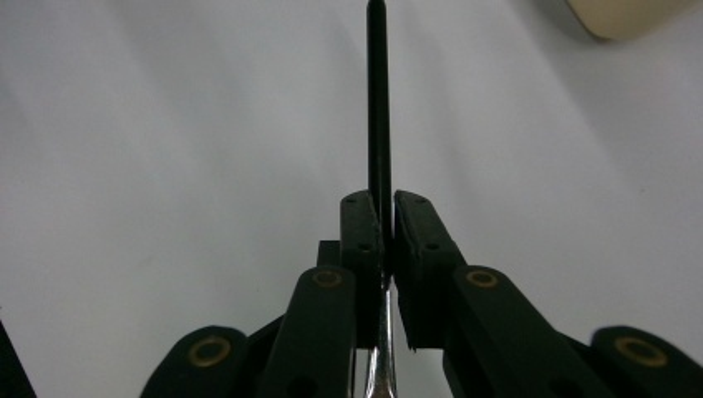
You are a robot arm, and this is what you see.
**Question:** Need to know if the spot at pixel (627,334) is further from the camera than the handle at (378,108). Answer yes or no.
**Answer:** no

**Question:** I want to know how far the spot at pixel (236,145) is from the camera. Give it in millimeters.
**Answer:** Around 170 millimeters.

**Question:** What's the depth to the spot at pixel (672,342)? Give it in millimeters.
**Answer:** It's 161 millimeters away.

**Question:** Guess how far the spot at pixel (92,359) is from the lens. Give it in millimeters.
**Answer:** Depth: 162 millimeters.

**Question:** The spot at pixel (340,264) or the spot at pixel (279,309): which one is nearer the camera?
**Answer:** The closer one is the spot at pixel (340,264).

